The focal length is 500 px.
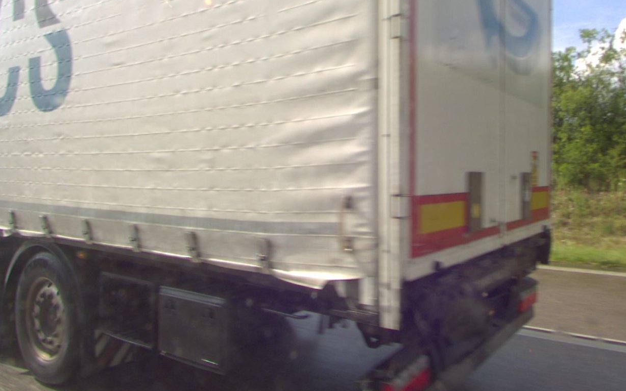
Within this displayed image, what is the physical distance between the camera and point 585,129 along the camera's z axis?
48.6ft

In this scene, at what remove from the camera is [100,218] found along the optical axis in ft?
10.6

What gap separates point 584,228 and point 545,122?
11946 mm

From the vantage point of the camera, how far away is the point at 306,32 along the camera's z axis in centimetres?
224

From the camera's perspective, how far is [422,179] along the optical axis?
6.23 ft

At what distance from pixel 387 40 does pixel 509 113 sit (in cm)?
89

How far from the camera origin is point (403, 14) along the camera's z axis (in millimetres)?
1937

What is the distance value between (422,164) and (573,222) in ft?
7.42

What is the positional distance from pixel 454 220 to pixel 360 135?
514mm

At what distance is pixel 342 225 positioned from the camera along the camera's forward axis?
2.12 m

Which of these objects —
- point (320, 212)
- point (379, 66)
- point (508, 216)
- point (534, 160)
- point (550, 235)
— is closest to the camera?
point (379, 66)

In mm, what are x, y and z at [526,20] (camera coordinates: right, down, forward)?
(1172, -924, 2611)

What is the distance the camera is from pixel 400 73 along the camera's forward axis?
194 cm

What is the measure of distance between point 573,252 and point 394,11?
2.52 m

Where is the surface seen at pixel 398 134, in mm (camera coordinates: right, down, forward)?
(343, -236, 1981)

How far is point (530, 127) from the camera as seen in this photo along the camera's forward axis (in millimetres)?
2739

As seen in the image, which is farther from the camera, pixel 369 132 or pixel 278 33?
pixel 278 33

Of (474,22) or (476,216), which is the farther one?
(476,216)

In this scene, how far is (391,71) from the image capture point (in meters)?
1.99

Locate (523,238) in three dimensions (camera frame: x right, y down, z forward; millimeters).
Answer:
(1149, 229, 2641)

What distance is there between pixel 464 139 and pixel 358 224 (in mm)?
547

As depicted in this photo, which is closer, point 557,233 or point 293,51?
point 293,51

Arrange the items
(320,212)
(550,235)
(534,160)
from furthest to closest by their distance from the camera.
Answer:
(550,235)
(534,160)
(320,212)
